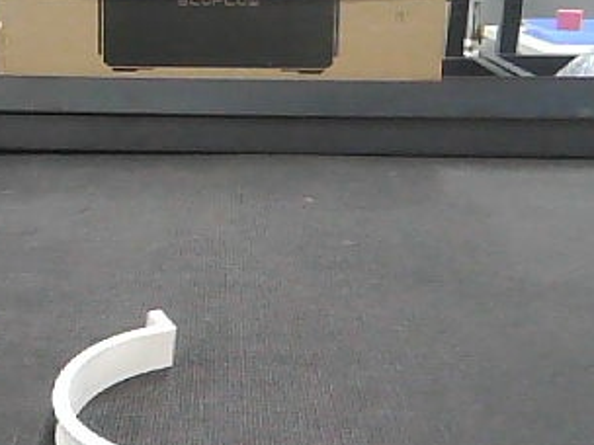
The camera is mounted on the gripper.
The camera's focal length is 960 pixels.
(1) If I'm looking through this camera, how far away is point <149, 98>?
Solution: 97.7 cm
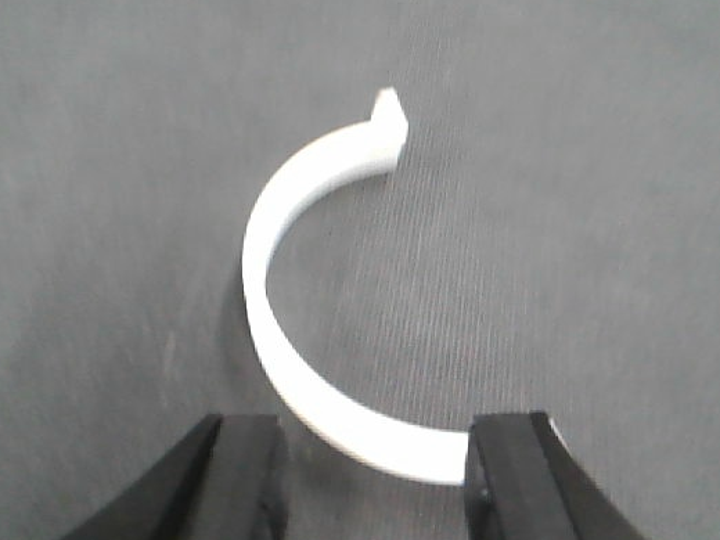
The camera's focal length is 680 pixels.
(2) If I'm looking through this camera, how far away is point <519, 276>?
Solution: 30.3 cm
